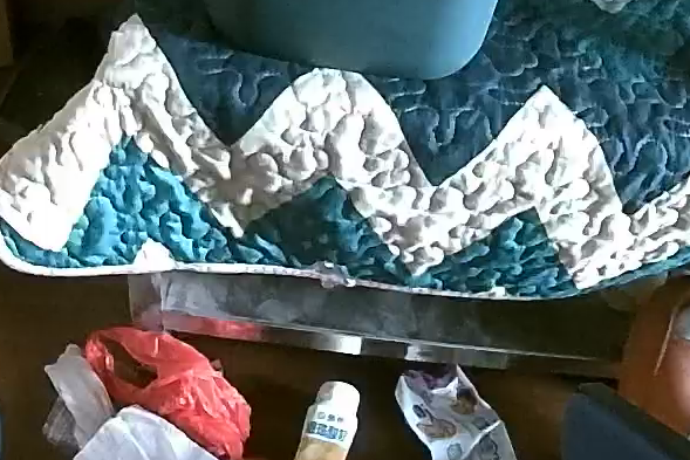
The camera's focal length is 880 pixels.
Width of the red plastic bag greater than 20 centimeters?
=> no
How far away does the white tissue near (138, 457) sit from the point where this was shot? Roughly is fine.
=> Roughly 73 centimeters from the viewpoint.
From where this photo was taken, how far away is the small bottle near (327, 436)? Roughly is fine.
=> Roughly 77 centimeters.
